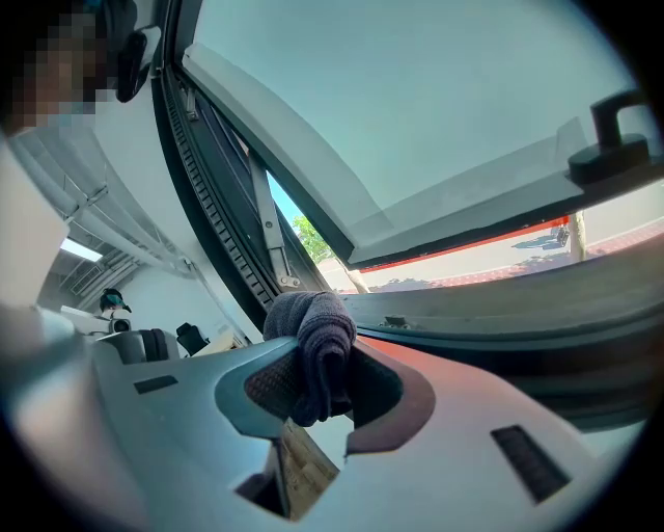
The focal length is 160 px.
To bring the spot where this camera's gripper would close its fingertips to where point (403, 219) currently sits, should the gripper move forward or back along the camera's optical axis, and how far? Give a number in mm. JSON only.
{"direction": "forward", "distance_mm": 112}

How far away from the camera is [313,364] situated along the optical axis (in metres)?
0.081

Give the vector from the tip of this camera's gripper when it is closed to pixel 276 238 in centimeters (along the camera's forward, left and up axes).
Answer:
(14.0, 8.1, 9.2)

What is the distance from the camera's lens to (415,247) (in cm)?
18.3

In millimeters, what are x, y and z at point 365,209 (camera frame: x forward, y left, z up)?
(246, -57, 87)

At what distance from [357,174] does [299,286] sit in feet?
0.671

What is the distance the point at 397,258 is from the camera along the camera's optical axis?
209 mm

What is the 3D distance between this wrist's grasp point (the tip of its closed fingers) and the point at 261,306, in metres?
0.148

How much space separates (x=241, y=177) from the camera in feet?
0.832

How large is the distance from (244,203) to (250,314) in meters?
0.181

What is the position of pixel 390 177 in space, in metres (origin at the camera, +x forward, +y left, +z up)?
(0.192, -0.082, 0.117)

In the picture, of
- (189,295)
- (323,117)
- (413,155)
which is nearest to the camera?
(413,155)

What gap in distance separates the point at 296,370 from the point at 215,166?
304 mm

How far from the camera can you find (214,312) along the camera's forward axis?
2.888m

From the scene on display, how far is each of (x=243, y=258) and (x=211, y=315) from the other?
3792 mm

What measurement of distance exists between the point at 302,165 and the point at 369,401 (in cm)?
32.6

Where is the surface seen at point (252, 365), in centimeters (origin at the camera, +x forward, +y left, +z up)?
(6.2, 3.7, -4.8)

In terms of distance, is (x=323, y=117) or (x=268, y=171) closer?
(x=323, y=117)

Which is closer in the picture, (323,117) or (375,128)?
(375,128)

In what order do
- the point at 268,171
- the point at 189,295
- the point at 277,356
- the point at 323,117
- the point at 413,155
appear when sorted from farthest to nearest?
the point at 189,295 → the point at 268,171 → the point at 323,117 → the point at 413,155 → the point at 277,356

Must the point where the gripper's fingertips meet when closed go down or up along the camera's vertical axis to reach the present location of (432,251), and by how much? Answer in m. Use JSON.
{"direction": "up", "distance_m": 0.066}

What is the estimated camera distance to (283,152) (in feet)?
0.831

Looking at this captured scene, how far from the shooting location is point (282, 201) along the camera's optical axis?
268mm

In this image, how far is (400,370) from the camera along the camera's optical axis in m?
0.062

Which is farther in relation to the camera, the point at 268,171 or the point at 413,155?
the point at 268,171

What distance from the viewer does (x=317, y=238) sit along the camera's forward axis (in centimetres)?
29.0

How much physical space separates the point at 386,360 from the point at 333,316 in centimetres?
3.7
